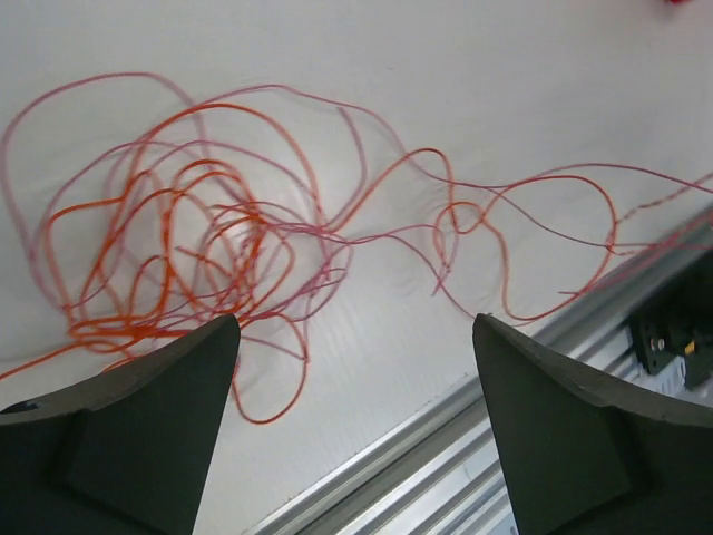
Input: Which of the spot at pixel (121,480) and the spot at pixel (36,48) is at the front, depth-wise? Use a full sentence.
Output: From the camera's viewpoint, the closer of the spot at pixel (121,480) and the spot at pixel (36,48) is the spot at pixel (121,480).
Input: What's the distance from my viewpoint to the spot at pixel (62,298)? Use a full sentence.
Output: Along the camera's viewing axis, the spot at pixel (62,298) is 0.219 metres out.
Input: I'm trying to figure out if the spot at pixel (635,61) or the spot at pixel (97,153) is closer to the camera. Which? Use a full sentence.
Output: Comparing how far the spot at pixel (635,61) and the spot at pixel (97,153) are from the camera, the nearer is the spot at pixel (97,153).
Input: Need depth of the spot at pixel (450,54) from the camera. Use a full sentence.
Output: From where the picture was taken, the spot at pixel (450,54) is about 0.304 metres away.
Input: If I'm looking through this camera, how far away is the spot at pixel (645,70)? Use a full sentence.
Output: The camera is separated from the spot at pixel (645,70) by 0.399 metres.
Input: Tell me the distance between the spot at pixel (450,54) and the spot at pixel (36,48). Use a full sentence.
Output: A string stretched from the spot at pixel (450,54) to the spot at pixel (36,48) would measure 0.247 metres.
